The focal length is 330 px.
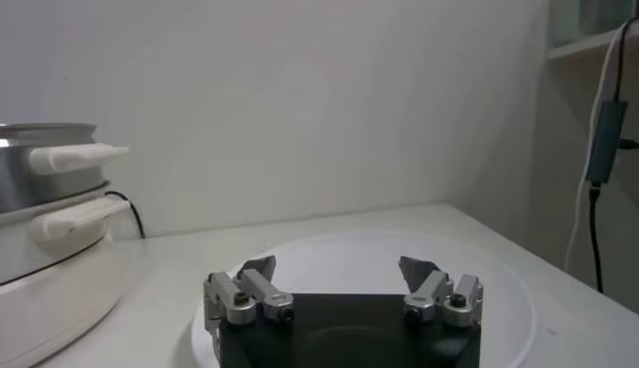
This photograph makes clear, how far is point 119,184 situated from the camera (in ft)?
2.124

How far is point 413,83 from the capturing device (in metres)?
0.625

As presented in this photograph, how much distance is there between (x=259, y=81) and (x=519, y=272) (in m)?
0.517

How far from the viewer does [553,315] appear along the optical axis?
0.997 ft

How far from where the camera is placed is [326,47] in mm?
606

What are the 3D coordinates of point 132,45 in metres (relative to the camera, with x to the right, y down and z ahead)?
(-0.353, -0.258, 0.600)

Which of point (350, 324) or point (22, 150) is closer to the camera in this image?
point (350, 324)

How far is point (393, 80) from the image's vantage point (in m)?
0.623

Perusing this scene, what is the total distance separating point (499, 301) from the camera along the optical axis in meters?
0.302

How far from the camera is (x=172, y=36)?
59.7 cm

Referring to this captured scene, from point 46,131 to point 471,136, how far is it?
0.660m

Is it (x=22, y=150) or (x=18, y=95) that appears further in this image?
(x=18, y=95)

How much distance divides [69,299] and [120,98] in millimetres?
426

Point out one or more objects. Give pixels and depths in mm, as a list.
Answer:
- steamer [50,201]: 308 mm

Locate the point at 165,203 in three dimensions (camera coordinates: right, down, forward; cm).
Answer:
(-31.9, 3.6, 65.7)

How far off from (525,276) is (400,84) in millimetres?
398

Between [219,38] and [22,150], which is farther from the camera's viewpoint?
[219,38]

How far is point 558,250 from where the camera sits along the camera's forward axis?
27.94 inches
